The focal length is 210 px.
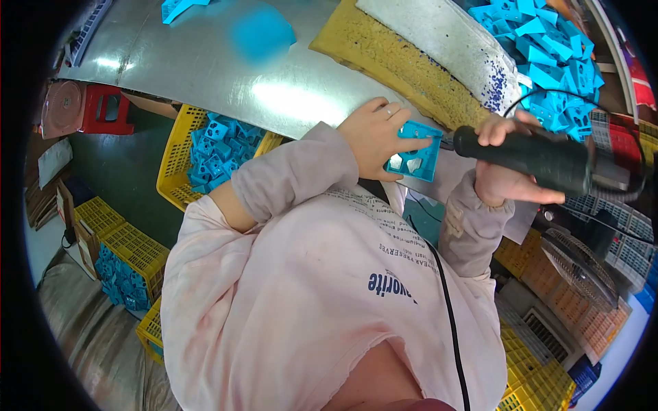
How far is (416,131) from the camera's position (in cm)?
31.4

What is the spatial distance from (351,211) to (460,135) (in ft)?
0.568

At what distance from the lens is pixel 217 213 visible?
0.233 meters

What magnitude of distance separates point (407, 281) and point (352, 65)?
31.2 centimetres

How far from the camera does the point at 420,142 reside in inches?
11.41

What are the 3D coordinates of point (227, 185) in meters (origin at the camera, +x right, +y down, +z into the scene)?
(-0.169, -0.020, 0.267)

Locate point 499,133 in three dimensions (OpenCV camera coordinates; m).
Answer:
(0.158, -0.068, 0.168)

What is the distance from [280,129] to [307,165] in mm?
102

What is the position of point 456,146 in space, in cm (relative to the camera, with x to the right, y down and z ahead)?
(14.1, -6.9, 24.0)

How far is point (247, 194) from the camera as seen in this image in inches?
9.65

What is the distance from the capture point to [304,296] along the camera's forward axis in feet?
0.490

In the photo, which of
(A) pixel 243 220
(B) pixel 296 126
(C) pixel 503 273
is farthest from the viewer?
(C) pixel 503 273

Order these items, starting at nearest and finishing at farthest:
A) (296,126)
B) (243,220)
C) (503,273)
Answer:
(243,220), (296,126), (503,273)

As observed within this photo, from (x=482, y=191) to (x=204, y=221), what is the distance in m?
0.351

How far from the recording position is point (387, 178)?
32.3cm

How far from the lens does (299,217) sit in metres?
0.249

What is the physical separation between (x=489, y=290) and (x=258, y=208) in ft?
1.263

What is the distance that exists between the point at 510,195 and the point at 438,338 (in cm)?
16.6

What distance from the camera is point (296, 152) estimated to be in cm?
25.6

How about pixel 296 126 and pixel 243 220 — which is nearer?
pixel 243 220

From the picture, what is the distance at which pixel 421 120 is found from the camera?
0.323m

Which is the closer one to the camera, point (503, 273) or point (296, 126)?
point (296, 126)
